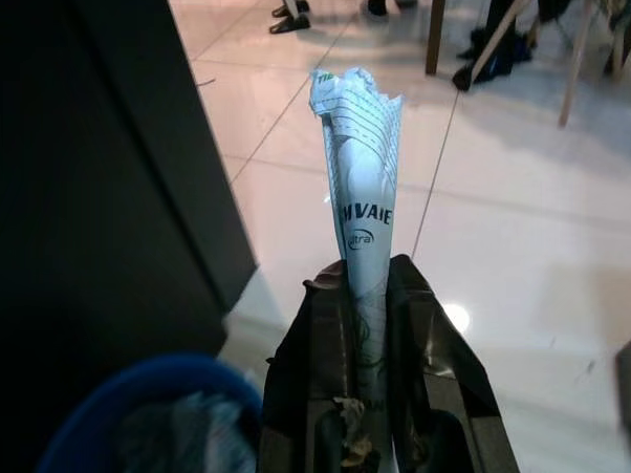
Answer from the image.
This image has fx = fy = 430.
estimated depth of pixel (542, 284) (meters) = 0.933
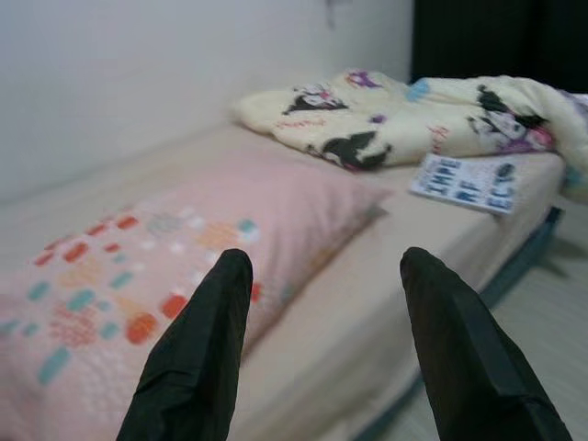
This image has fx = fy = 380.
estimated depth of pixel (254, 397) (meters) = 0.493
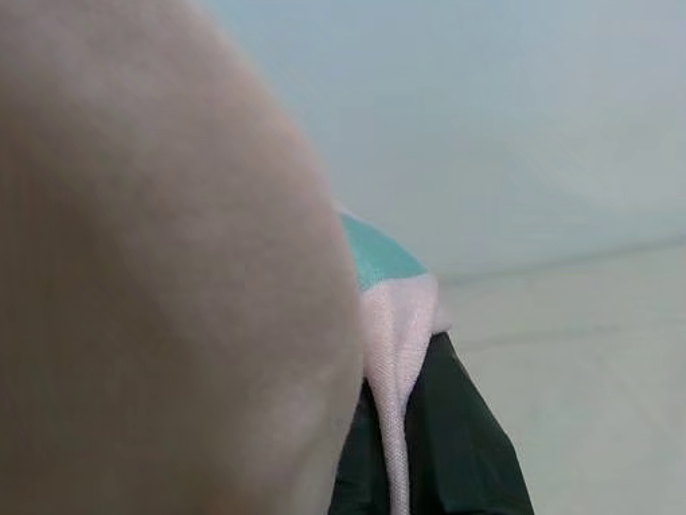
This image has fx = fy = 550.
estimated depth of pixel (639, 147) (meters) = 0.847
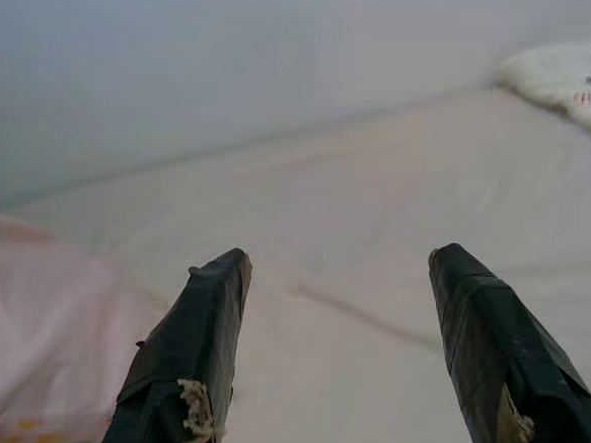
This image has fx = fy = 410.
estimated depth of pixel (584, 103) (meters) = 0.770
